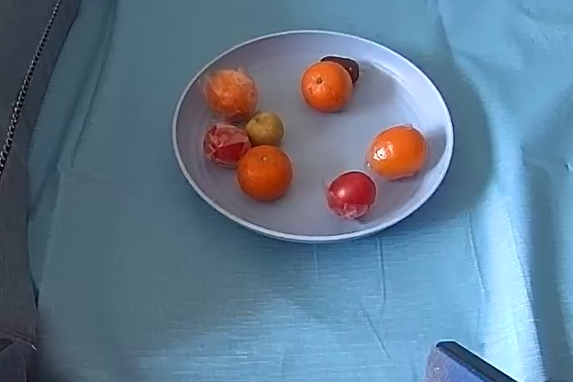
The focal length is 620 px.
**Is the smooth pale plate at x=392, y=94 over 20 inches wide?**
no

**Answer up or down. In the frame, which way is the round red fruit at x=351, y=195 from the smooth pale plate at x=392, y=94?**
down

